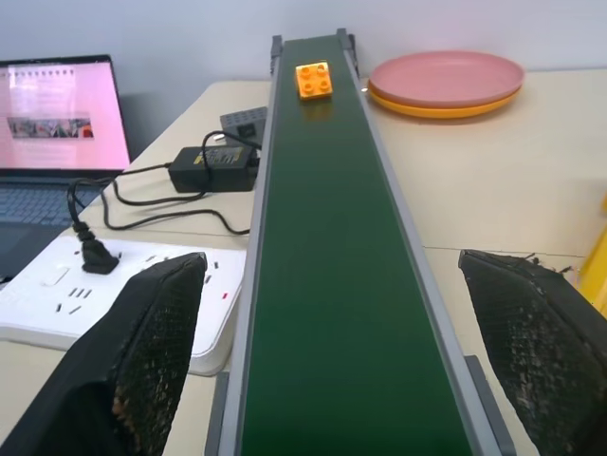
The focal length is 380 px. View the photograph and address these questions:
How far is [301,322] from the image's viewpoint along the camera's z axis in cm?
17.3

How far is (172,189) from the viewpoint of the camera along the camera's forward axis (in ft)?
1.385

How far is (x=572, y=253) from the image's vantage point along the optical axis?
27.1 cm

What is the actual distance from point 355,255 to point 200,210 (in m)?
0.220

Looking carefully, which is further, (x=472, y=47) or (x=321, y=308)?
(x=472, y=47)

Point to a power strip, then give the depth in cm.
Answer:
(58, 294), 27.7 cm

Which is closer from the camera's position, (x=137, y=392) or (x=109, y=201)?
(x=137, y=392)

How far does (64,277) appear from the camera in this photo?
0.291m

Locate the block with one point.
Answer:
(313,78)

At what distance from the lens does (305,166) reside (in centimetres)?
28.5

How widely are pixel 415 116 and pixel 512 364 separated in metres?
0.420

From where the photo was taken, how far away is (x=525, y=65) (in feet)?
1.823

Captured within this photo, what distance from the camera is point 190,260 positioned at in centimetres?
9.2

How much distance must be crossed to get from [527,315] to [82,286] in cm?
29.7

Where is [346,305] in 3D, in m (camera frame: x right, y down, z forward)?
(0.021, 0.036, 0.178)

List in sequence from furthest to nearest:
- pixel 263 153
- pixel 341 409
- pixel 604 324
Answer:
1. pixel 263 153
2. pixel 341 409
3. pixel 604 324

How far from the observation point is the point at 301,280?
0.194m

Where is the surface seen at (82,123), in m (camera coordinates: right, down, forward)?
(-0.466, -0.223, 0.785)

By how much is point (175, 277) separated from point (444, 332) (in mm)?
124
